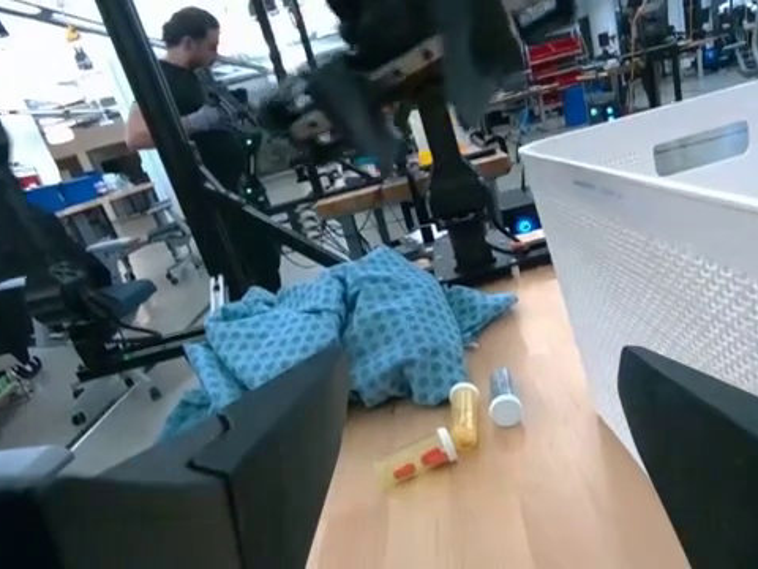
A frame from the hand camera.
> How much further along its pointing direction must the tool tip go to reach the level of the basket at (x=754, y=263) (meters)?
0.047m
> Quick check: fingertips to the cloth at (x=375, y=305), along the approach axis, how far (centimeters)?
38.5cm
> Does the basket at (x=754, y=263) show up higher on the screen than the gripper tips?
Yes
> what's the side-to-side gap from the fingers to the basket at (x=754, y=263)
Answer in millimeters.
Right by 81mm
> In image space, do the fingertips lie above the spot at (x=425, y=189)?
No
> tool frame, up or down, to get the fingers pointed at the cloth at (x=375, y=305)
Down
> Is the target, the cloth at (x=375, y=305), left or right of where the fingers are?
Left
